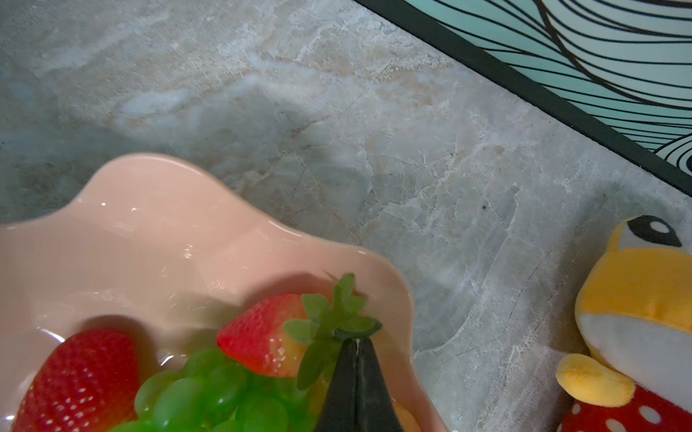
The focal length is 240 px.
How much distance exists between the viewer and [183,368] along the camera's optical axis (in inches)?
4.80

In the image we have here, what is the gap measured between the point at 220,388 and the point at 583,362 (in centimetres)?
21.1

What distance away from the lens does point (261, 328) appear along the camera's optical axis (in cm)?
9.5

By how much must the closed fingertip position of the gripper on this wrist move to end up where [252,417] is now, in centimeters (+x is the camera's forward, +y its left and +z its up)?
(0.4, 4.1, -2.7)

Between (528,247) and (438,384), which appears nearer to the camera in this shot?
(438,384)

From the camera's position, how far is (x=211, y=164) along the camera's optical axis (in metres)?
0.151

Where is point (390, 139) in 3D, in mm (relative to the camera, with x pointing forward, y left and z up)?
(179, -25, 51)

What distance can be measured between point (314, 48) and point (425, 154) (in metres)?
0.107

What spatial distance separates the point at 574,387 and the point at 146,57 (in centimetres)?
33.0

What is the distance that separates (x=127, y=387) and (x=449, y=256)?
0.192 m

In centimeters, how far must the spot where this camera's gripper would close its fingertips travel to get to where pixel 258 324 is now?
3.9

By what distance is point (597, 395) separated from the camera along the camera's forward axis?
0.153 meters

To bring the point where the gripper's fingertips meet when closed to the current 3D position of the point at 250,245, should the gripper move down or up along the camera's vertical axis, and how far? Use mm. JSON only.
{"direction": "up", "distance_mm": 37}

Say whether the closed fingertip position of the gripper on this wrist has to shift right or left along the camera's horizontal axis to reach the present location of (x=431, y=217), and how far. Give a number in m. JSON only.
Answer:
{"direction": "right", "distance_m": 0.057}

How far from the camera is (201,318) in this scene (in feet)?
0.404

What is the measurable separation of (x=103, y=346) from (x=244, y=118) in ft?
0.430

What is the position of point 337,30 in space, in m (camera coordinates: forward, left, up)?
(0.178, 0.013, 0.126)

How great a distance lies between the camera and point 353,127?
0.570 feet

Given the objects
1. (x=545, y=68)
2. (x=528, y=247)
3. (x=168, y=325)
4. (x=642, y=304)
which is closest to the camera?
(x=168, y=325)

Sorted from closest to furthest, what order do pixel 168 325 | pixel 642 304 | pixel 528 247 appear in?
1. pixel 168 325
2. pixel 642 304
3. pixel 528 247

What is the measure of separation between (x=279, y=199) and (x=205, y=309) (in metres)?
0.070

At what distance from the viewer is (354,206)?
16.8 cm

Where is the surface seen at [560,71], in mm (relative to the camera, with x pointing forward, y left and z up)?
(224, -187, 122)

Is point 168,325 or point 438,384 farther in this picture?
point 438,384

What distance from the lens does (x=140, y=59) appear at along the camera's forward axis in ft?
0.486

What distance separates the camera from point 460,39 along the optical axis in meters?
0.220
